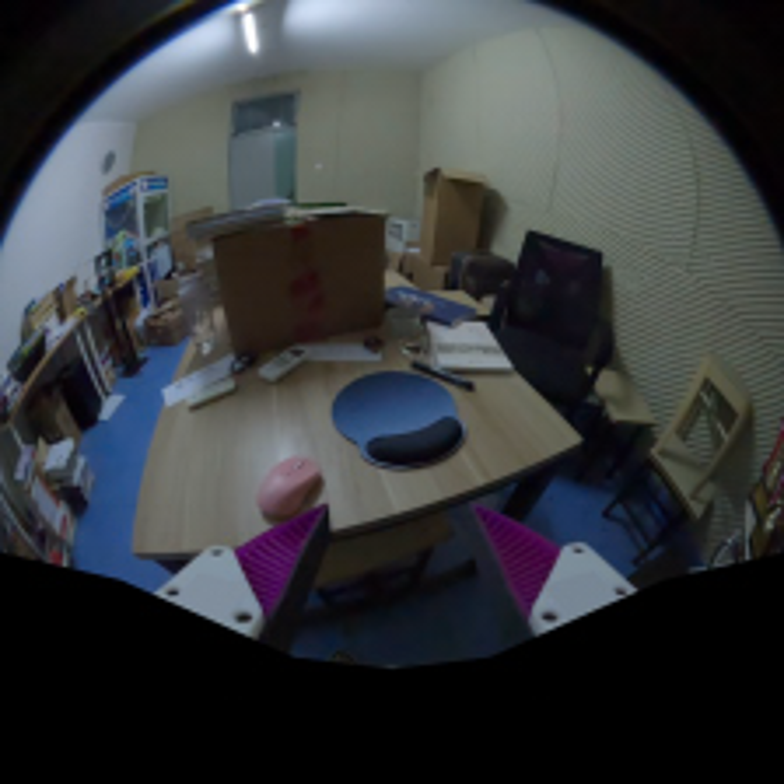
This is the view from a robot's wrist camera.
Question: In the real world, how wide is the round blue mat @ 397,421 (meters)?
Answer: roughly 0.218 m

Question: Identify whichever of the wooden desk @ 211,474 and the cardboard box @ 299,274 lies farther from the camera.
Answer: the cardboard box

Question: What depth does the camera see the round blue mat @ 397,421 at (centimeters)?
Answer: roughly 52.9 cm

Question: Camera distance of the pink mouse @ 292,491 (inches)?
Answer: roughly 14.9 in

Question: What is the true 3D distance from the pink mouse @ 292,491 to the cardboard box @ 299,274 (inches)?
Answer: roughly 19.4 in

